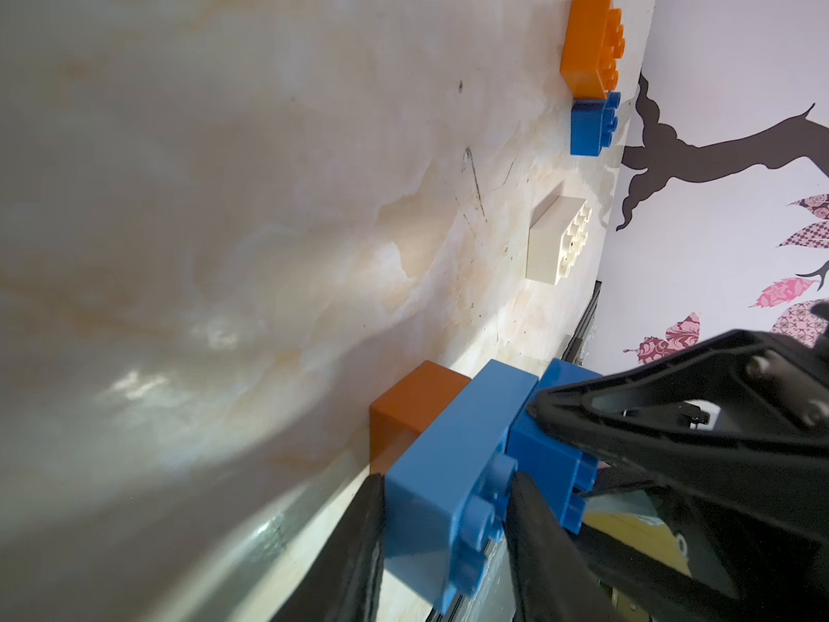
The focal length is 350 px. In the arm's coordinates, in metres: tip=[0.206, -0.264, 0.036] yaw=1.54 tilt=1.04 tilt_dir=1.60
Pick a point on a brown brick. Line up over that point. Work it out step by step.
Brown brick: pixel (416, 409)
Where the gripper would land: (383, 462)
Gap right in the image ≈ 0.008 m
Gap up in the image ≈ 0.016 m
Image right, in the arm's axes = (cos(yaw), sin(yaw)) = (cos(1.54), sin(1.54)) = (0.031, 1.000)
Image up, in the arm's axes = (-sin(yaw), cos(yaw)) = (-1.000, 0.031)
Move = gap right * image right + gap up * image up = 0.008 * (0.031, 1.000) + 0.016 * (-1.000, 0.031) = (-0.016, 0.008) m
New position = tip + move = (0.206, -0.264) + (-0.016, 0.008) = (0.190, -0.256) m
Distance to move = sqrt((-0.016)^2 + 0.008^2) = 0.018 m
Already lined up (within 0.02 m)? 0.018 < 0.02, so yes
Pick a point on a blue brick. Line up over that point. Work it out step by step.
Blue brick: pixel (441, 469)
Where the gripper would land: (383, 462)
Gap right in the image ≈ -0.007 m, ignoring height (the point only appears right of the landing spot because of the viewpoint)
Gap up in the image ≈ 0.017 m, ignoring height (the point only appears below the landing spot because of the viewpoint)
Image right, in the arm's axes = (cos(yaw), sin(yaw)) = (cos(1.54), sin(1.54)) = (0.031, 1.000)
Image up, in the arm's axes = (-sin(yaw), cos(yaw)) = (-1.000, 0.031)
Move = gap right * image right + gap up * image up = -0.007 * (0.031, 1.000) + 0.017 * (-1.000, 0.031) = (-0.017, -0.006) m
New position = tip + move = (0.206, -0.264) + (-0.017, -0.006) = (0.189, -0.270) m
Distance to move = sqrt((-0.017)^2 + (-0.006)^2) = 0.018 m
Already lined up (within 0.02 m)? 0.018 < 0.02, so yes
